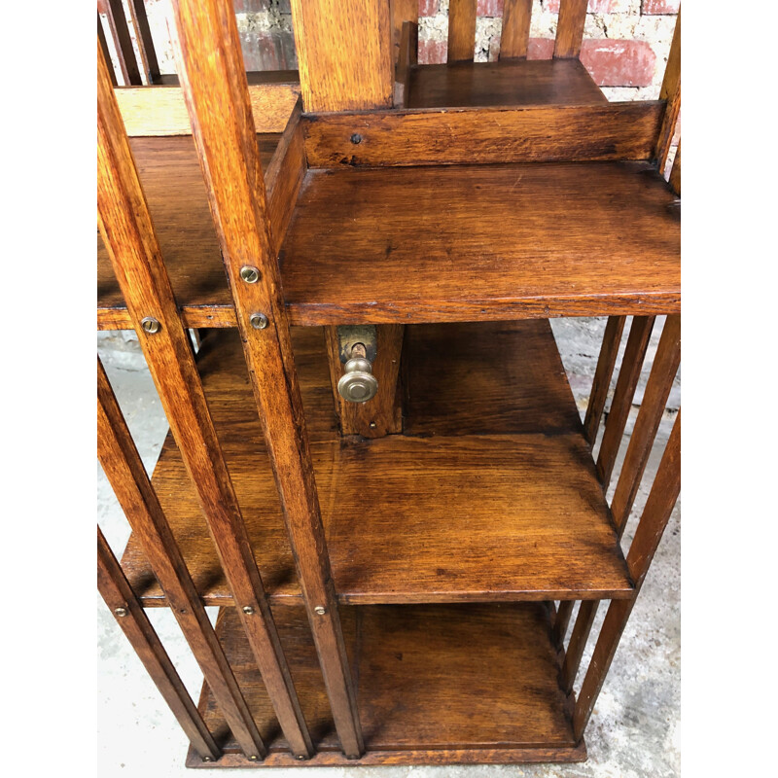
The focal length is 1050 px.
How far back from the lens is the bottom shelf @ (417, 687)? Answer in a sentence.
It's roughly 1333 millimeters from the lens.
Please, the length of the middle shelf @ (418, 483)? Tell me briefly.
Somewhere around 481 millimeters.
Which of the middle shelf @ (418, 483) and the wooden shelf board @ (429, 241) is at the greater distance from the camera? Answer in a sentence.
The middle shelf is farther.
How long is the bottom shelf @ (417, 687) at its longest point? Tell me briefly.
About 467 millimeters.
Before I go further, how long is the wooden shelf board @ (429, 241)? Answer in a sentence.
It's 492 millimeters long.
